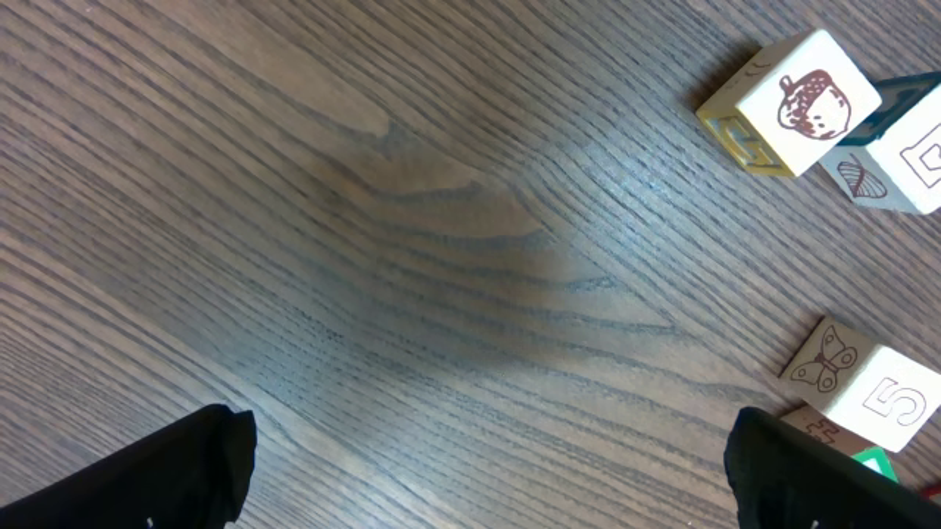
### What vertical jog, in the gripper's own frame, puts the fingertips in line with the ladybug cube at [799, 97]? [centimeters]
5.6 up

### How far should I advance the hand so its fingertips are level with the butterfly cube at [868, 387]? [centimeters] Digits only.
5.4

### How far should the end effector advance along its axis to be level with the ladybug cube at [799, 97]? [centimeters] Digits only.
7.5

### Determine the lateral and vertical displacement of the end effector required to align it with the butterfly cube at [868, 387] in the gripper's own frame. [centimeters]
13.4 to the right and 3.4 down

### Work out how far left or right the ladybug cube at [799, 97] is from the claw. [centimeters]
9.6 to the right

